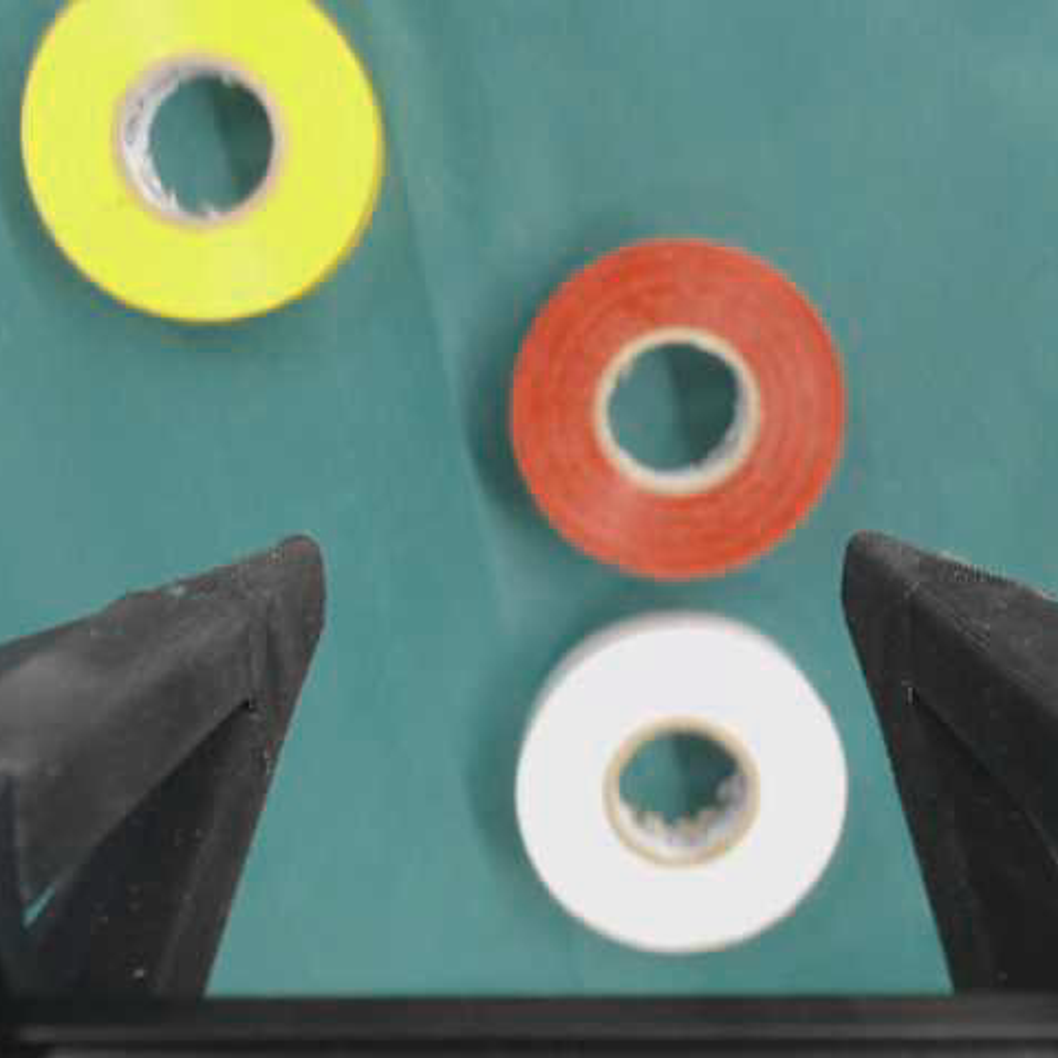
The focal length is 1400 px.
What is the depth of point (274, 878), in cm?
34.8
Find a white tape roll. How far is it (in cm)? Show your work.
Pixel: (699, 882)
Opposite edges: (681, 613), (681, 951)
Span in the image = 951 - 613 = 338 px
Physical span: about 8.1 cm
Depth = focal length * physical span / span in the image = 1400 * 8.1 / 338 = 33.6 cm
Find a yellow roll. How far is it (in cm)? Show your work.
Pixel: (111, 56)
Opposite edges: (25, 160), (382, 160)
Span in the image = 382 - 25 = 357 px
Physical span: about 7.6 cm
Depth = focal length * physical span / span in the image = 1400 * 7.6 / 357 = 29.8 cm
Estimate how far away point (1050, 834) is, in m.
0.110
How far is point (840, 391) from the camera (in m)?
0.312
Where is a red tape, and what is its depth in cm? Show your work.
Pixel: (704, 519)
Opposite edges: (677, 241), (677, 578)
Span in the image = 578 - 241 = 337 px
Physical span: about 7.5 cm
Depth = focal length * physical span / span in the image = 1400 * 7.5 / 337 = 31.2 cm
